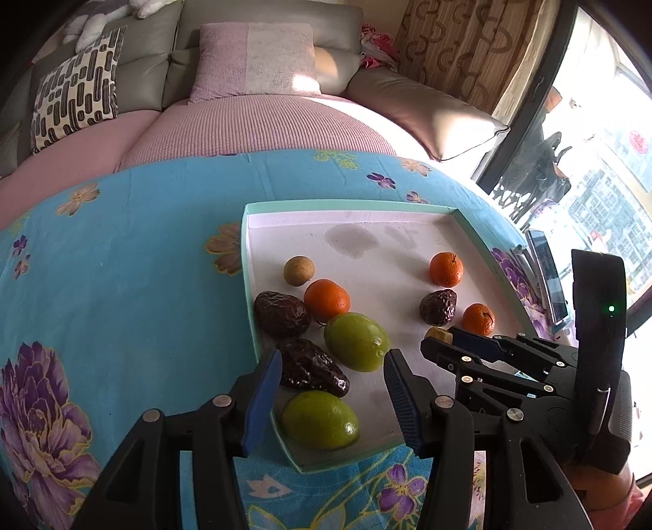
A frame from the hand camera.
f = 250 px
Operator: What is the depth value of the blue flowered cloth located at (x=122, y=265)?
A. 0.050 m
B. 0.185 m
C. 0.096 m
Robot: B. 0.185 m
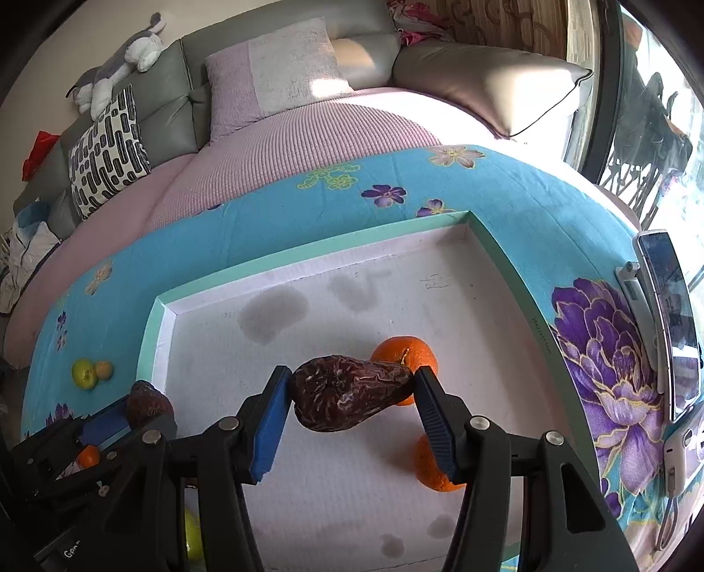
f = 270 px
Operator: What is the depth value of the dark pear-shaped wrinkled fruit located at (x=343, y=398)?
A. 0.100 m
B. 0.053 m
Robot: A. 0.100 m
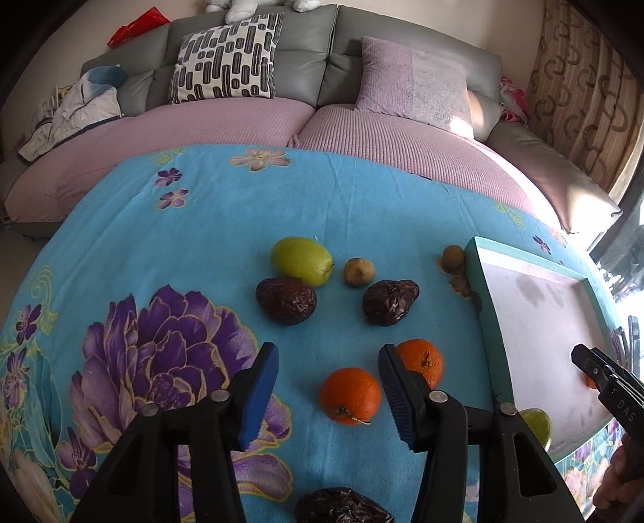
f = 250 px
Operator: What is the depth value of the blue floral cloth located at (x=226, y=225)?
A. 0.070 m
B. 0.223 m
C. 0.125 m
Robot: B. 0.223 m
